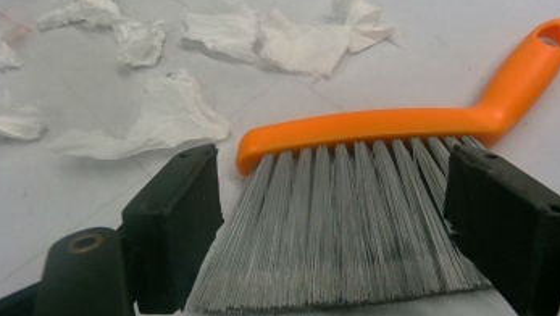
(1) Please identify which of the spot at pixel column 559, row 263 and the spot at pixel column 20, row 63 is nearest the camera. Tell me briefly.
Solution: Going with the spot at pixel column 559, row 263.
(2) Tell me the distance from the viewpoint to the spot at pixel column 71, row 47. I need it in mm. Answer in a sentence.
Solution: It's about 222 millimeters away.
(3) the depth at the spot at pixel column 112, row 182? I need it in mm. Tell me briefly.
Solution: Somewhere near 164 millimeters.
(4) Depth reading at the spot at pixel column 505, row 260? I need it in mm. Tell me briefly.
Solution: Somewhere near 71 millimeters.
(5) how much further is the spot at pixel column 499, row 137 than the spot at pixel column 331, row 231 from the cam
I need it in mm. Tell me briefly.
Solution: Estimated 37 millimeters.
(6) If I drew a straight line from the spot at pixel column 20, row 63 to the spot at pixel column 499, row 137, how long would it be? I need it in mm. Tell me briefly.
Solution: 266 millimeters or so.
